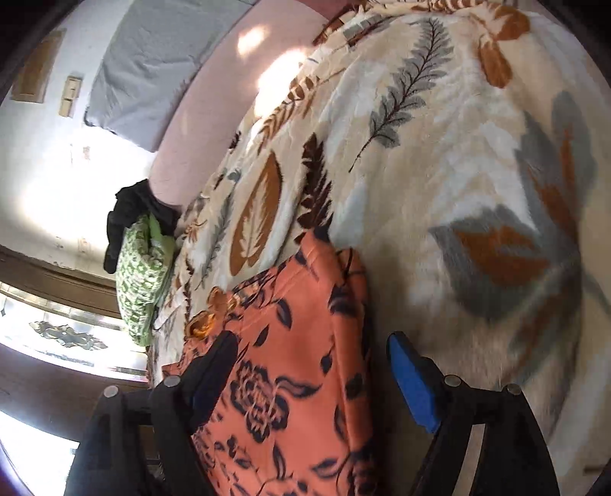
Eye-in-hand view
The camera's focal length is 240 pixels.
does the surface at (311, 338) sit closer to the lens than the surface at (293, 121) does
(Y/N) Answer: Y.
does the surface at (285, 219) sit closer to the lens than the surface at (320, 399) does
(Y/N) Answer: N.
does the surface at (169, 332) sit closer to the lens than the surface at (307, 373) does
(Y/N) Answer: N.
